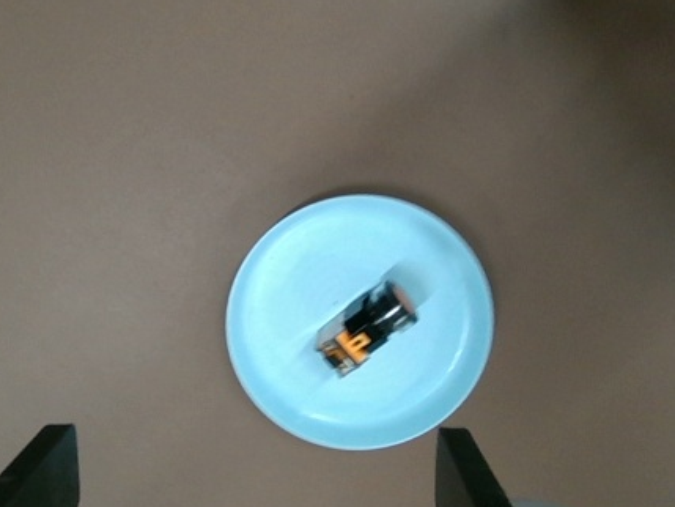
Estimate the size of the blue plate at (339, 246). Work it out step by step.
True size: about 18.7 cm
Opposite edges: (227, 322), (493, 322)
Apparent size = 493 - 227 = 266 px
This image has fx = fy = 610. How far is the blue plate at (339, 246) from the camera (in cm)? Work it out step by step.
Distance from the camera = focal length * true size / apparent size = 610 * 18.7 / 266 = 42.9 cm
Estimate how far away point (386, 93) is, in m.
0.416
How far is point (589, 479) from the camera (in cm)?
46.1
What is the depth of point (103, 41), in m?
0.414
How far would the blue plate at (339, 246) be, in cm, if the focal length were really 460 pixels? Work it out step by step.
Distance from the camera = focal length * true size / apparent size = 460 * 18.7 / 266 = 32.3 cm
